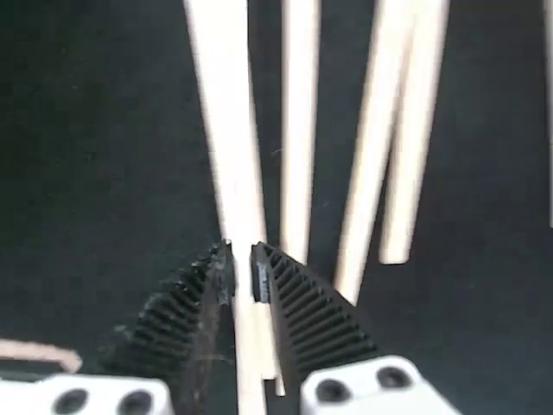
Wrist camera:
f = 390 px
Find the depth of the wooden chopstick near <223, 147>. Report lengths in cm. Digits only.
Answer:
12.3
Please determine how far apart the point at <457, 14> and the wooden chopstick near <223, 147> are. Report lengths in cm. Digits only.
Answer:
8.1
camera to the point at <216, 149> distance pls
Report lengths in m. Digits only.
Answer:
0.123
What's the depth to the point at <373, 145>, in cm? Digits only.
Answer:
12.8
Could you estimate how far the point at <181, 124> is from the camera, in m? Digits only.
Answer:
0.119
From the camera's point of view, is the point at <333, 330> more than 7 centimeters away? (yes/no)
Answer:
yes
